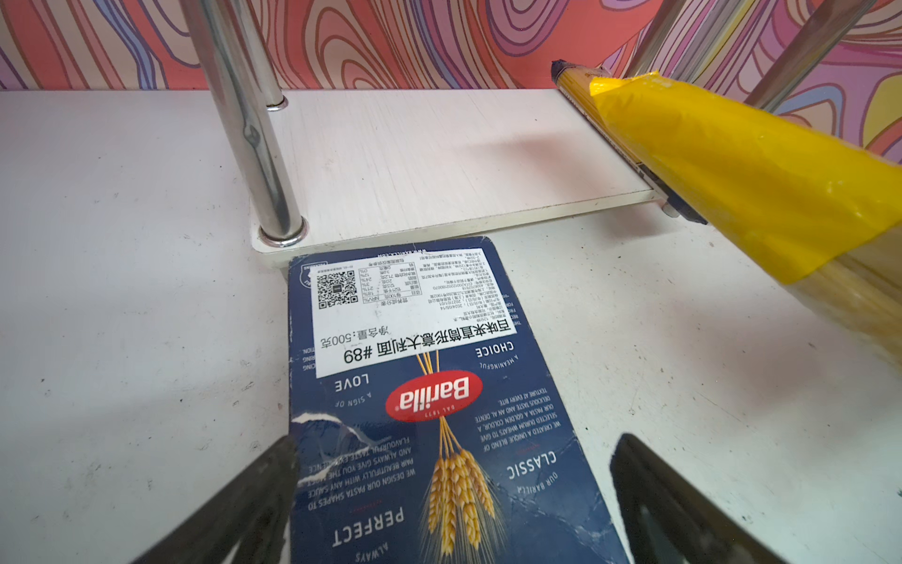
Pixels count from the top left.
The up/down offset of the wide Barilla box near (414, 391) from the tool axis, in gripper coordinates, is 3.4 centimeters down.
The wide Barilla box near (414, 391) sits 6.9 centimeters from the gripper's fingertips.
